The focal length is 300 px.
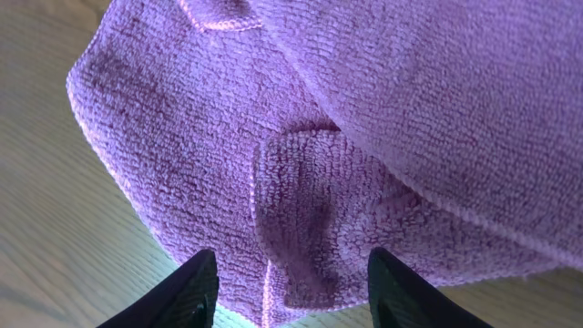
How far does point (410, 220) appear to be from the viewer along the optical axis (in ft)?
0.319

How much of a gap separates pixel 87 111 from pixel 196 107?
48 mm

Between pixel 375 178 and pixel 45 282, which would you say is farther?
pixel 45 282

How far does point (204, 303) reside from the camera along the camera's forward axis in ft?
0.270

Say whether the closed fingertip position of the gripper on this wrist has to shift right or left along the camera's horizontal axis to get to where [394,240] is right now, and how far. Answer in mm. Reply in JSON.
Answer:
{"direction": "right", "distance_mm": 36}

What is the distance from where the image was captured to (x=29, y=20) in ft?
0.591

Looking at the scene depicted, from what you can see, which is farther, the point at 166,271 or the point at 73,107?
the point at 166,271

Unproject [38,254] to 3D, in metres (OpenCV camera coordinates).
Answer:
(-0.171, 0.063, 0.200)

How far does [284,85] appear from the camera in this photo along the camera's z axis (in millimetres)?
129

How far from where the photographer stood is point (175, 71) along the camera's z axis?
14.2 cm

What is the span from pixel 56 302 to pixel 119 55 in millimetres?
176

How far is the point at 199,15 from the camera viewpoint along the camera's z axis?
0.133 meters

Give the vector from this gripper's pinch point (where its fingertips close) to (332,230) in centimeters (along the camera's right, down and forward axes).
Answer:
(1.6, -0.9, 1.7)

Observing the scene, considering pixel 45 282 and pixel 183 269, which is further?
pixel 45 282

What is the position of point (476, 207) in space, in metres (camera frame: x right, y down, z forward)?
(0.056, 0.013, 0.087)

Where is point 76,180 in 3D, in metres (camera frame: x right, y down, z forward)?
(-0.131, 0.011, 0.181)

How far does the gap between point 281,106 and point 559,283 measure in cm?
12.5

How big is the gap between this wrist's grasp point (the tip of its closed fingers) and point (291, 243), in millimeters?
19

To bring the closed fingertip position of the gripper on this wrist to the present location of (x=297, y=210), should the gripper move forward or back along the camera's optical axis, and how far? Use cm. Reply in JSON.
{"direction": "forward", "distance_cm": 1.9}

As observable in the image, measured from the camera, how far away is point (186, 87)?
0.142m

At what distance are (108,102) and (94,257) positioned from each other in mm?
107

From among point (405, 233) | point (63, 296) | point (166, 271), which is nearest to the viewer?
point (405, 233)

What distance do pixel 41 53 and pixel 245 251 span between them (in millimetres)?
176

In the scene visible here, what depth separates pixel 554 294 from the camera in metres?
0.107

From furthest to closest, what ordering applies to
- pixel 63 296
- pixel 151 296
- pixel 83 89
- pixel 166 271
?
pixel 63 296
pixel 166 271
pixel 83 89
pixel 151 296

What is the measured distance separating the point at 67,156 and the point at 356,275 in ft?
0.601

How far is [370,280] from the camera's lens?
0.308ft
